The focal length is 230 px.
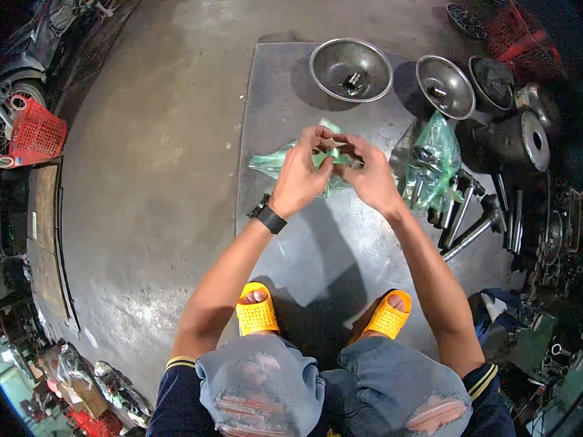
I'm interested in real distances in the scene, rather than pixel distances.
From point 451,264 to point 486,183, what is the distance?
301 millimetres

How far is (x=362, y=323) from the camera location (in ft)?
1.659

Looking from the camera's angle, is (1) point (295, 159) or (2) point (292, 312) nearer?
(1) point (295, 159)

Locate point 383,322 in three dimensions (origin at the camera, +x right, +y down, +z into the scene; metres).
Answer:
(0.217, 0.249, 0.460)

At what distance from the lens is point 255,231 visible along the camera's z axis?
0.958 feet

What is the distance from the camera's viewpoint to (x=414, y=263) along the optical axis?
293 millimetres

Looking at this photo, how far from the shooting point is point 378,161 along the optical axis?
0.298 metres

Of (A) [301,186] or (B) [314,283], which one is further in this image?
(B) [314,283]

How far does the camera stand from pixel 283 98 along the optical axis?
498 millimetres

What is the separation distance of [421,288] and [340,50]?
0.569m

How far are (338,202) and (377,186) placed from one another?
207mm

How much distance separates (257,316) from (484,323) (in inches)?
28.11

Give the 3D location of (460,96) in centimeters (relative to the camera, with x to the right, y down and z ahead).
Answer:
(47.0, -35.0, 42.4)

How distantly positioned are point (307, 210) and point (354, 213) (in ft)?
0.359

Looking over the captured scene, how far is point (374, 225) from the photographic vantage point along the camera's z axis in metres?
0.503

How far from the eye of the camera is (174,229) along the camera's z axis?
21.78 inches

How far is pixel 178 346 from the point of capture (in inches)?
9.65

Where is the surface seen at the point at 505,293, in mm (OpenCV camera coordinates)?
(710, 252, 455)

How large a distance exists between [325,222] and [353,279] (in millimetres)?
155

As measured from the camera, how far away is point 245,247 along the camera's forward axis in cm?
28.6
